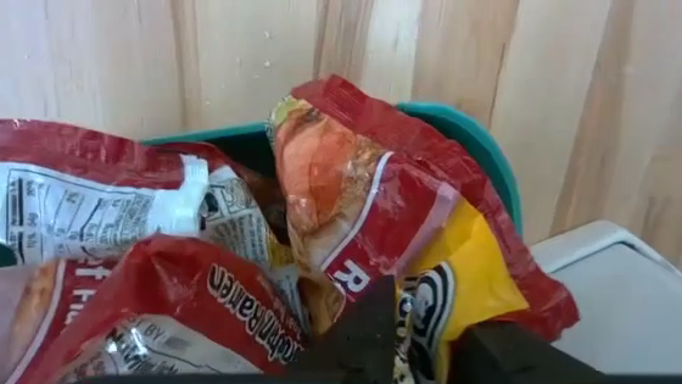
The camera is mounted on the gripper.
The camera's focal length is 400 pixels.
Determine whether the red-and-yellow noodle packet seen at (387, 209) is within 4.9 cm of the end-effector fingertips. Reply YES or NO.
YES
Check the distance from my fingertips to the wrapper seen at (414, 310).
The wrapper seen at (414, 310) is 2.6 cm away.
